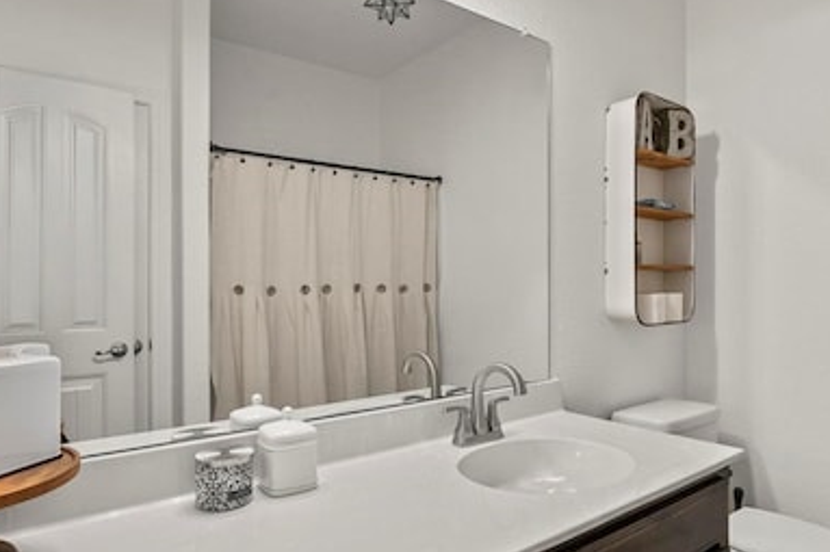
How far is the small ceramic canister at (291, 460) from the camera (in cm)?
113.6
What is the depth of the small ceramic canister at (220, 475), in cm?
105.9
